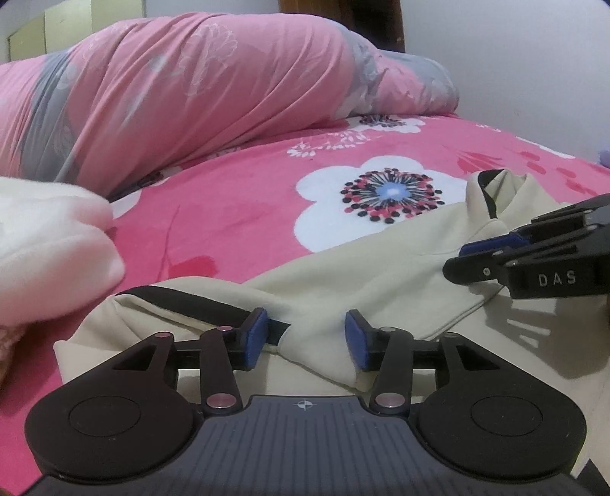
The range from the camera to the spot at (x=270, y=28) is 40 centimetres.
The range from the camera to the spot at (x=518, y=90) is 95 centimetres.
The range from the camera to the spot at (x=320, y=29) is 46 centimetres.
The range from the camera to the spot at (x=389, y=471) is 4 centimetres.
